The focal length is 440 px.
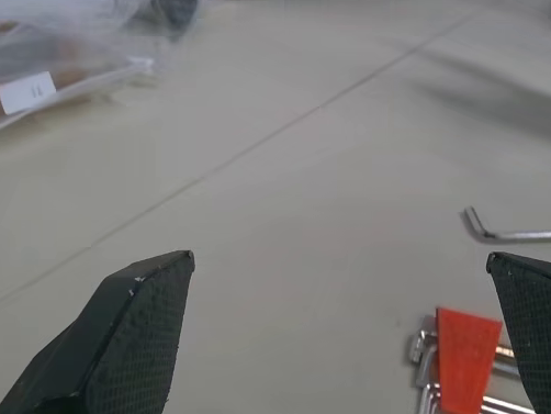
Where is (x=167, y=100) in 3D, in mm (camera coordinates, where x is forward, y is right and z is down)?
(376, -91, -90)

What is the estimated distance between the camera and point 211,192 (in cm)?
27.7

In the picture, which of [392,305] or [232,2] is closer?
[392,305]

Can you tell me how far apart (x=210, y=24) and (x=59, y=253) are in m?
0.353

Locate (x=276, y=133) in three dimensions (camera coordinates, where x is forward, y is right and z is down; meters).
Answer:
(0.327, 0.001, -0.054)

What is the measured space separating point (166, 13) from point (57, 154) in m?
0.233

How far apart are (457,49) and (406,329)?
0.345 meters

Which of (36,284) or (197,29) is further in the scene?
(197,29)

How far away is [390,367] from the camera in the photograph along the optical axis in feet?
0.586

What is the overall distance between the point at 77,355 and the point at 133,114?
12.83 inches

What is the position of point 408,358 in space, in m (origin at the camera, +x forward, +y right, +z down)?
(0.181, 0.058, 0.066)

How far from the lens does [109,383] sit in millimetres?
62

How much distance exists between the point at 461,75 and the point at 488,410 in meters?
0.315

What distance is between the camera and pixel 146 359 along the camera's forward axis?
7.3 centimetres

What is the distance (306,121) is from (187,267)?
25.5cm

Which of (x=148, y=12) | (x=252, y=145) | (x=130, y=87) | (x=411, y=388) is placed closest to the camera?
(x=411, y=388)

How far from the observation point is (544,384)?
0.075 meters

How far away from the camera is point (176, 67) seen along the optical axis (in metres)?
0.422

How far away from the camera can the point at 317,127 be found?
12.98 inches

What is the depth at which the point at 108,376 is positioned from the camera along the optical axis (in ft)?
0.201

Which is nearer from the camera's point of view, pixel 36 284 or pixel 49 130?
pixel 36 284

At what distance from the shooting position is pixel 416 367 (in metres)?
0.178

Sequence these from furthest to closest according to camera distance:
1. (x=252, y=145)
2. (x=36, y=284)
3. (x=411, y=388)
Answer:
(x=252, y=145) > (x=36, y=284) > (x=411, y=388)
